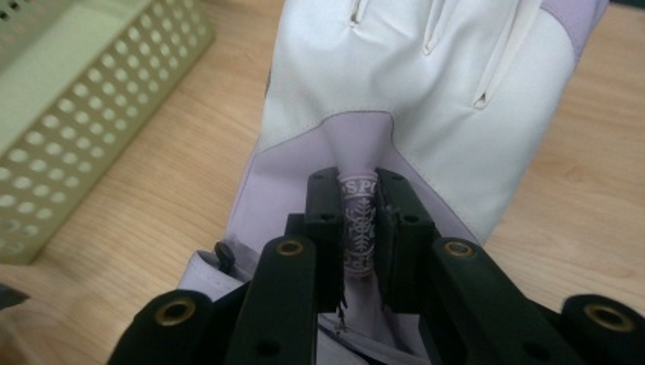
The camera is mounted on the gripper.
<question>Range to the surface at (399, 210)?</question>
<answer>7.9cm</answer>
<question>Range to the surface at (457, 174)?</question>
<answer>11.2cm</answer>
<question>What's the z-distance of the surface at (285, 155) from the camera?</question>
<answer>11.3cm</answer>
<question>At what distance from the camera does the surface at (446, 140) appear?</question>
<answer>10.8cm</answer>
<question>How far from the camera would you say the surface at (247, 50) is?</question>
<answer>33.0cm</answer>
